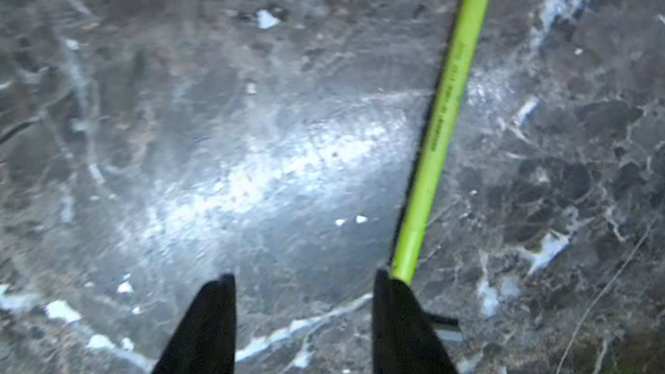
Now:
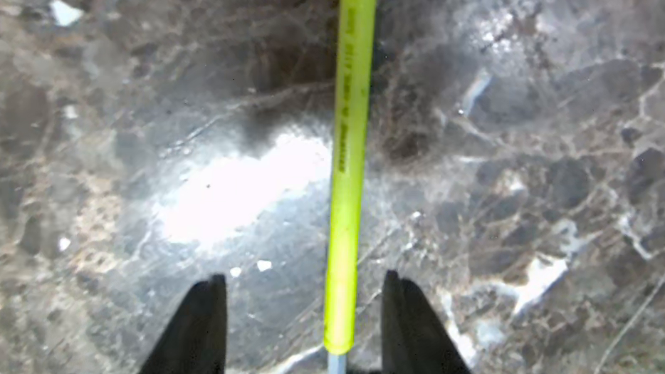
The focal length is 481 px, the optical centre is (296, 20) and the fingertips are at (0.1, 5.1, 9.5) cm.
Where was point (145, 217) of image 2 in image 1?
[284, 173]
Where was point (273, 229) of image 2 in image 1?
[373, 192]
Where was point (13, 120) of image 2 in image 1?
[208, 89]
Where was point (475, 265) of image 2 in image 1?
[508, 234]
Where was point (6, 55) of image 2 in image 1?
[217, 43]
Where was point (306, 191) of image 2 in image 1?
[403, 166]
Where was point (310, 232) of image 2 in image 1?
[399, 197]
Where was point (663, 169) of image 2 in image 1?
[637, 177]
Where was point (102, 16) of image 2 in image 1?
[291, 25]
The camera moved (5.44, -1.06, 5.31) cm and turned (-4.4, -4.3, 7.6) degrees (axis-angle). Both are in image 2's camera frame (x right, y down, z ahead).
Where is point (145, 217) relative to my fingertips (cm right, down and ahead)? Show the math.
Match in image 1: (284, 173)
Lens distortion: small
Without the rotation = (284, 173) rotated by (4.4, 4.3, -7.6) degrees = (337, 131)
Parallax in x = 337 − 145 = 192 px
Pixels from centre = 337 − 296 = 41 px
Depth = (focal length × move right − pixels from centre × move ahead) ÷ parallax = (481 × 5.44 − 41 × 5.31) ÷ 192 = (2616.64 − 217.71) ÷ 192 = 2398.93 ÷ 192 = 12.5 cm
Right of the camera ≈ -3.9 cm
Down from the camera ≈ 4.8 cm
From the fingertips = (right, down, depth) − fingertips = (-3.9, 4.8, 12.5) − (0.1, 5.1, 9.5) = (-4.0, -0.3, 3.0) cm
Would closing now pinch that exact spot? no
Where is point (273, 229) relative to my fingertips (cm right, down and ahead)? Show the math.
Match in image 1: (373, 192)
Lens distortion: small
Without the rotation = (373, 192) rotated by (4.4, 4.3, -7.6) degrees = (428, 140)
Parallax in x = 428 − 273 = 155 px
Pixels from centre = 428 − 296 = 132 px
Depth = (focal length × move right − pixels from centre × move ahead) ÷ parallax = (481 × 5.44 − 132 × 5.31) ÷ 155 = (2616.64 − 700.92) ÷ 155 = 1915.72 ÷ 155 = 12.4 cm
Right of the camera ≈ -0.6 cm
Down from the camera ≈ 5.0 cm
From the fingertips = (right, down, depth) − fingertips = (-0.6, 5.0, 12.4) − (0.1, 5.1, 9.5) = (-0.7, -0.1, 2.9) cm
Would closing now pinch that exact spot? no
